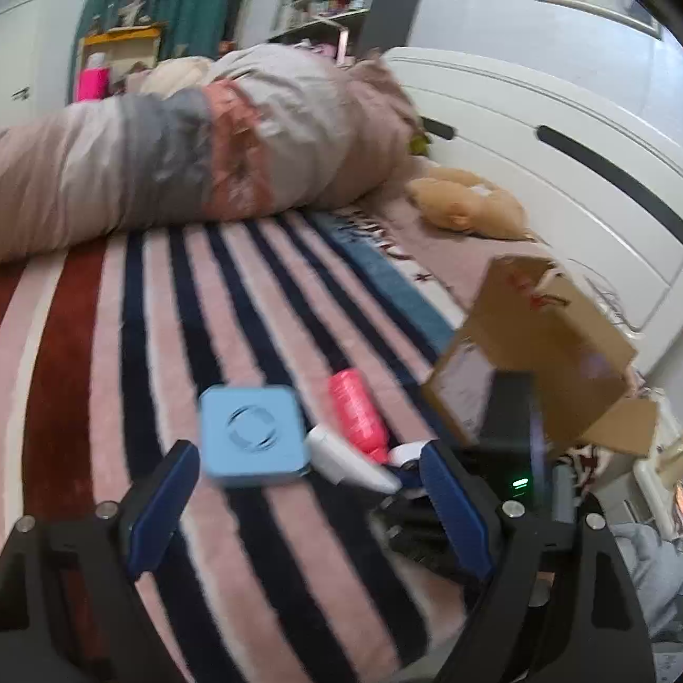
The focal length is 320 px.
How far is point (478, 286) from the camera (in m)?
0.46
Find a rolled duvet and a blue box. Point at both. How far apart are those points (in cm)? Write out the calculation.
Rolled duvet: at (153, 163), depth ~ 38.0 cm
Blue box: at (254, 433), depth ~ 24.1 cm
Difference across the image ~ 39.9 cm
Depth difference = 38.0 - 24.1 = 13.9 cm
Total distance = sqrt(difference across the image**2 + depth difference**2) = sqrt(39.9**2 + 13.9**2) = 42.3 cm
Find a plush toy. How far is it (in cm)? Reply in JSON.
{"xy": [469, 208], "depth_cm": 49.9}
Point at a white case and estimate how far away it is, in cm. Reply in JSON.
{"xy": [348, 464], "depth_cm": 24.1}
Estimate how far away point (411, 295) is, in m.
0.48
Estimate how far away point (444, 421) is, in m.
0.32
